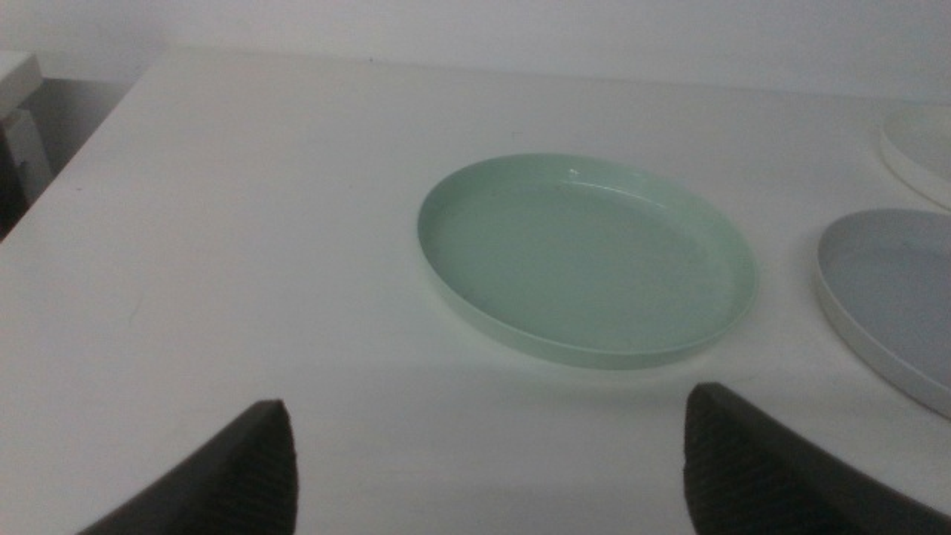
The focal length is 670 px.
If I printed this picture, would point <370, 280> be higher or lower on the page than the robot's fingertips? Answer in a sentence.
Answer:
Point <370, 280> is higher in the picture.
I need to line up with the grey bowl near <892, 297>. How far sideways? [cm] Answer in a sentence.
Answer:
Laterally, the grey bowl near <892, 297> lies away from the gripper tips by 22.9 centimetres right.
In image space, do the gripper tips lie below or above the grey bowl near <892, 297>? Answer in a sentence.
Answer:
The gripper tips appear below the grey bowl near <892, 297> in the image.
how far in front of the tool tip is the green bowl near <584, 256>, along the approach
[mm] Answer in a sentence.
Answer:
The gripper's remaining advance to be level with the green bowl near <584, 256> is 257 millimetres.
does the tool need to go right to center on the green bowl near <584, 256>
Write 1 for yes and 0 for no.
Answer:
1
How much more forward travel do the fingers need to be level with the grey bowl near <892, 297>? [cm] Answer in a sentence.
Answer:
Looking down the gripper's axis, the fingertips are behind the grey bowl near <892, 297> by 24.2 centimetres.
